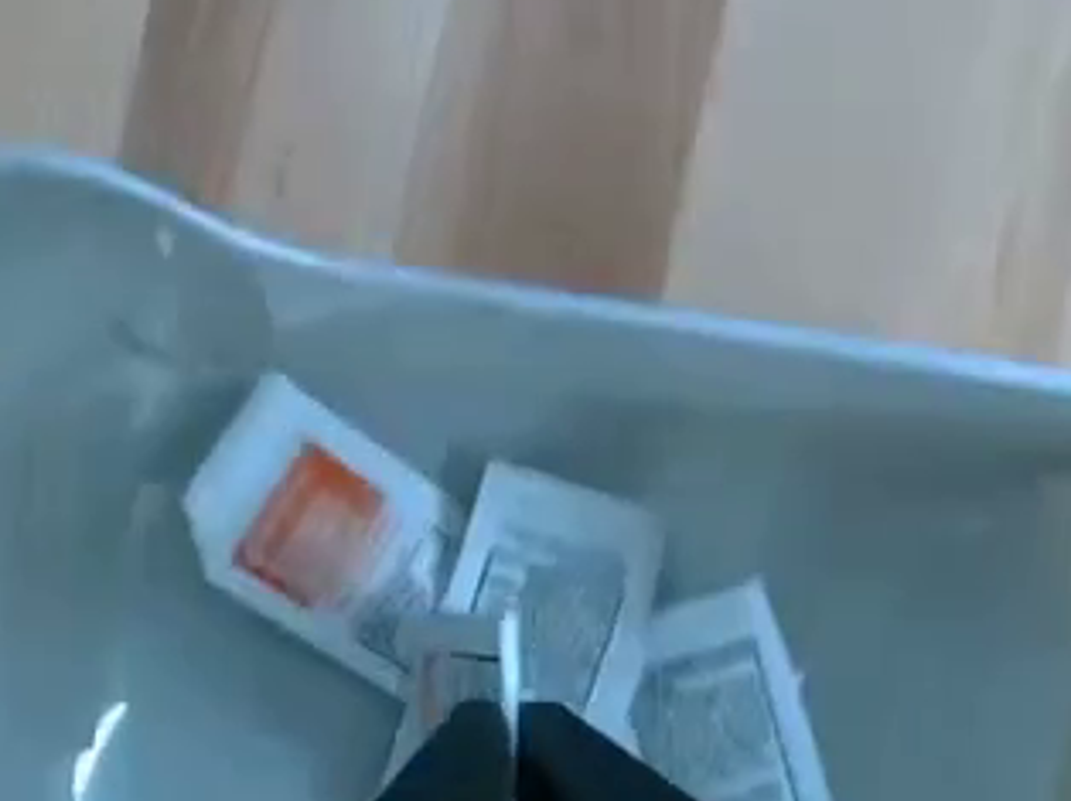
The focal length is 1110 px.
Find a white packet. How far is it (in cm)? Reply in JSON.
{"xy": [322, 523], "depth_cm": 16.5}
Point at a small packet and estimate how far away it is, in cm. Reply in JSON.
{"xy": [557, 557], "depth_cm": 17.2}
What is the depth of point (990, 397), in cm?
17.9
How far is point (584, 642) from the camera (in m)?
0.174
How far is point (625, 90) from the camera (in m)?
0.175
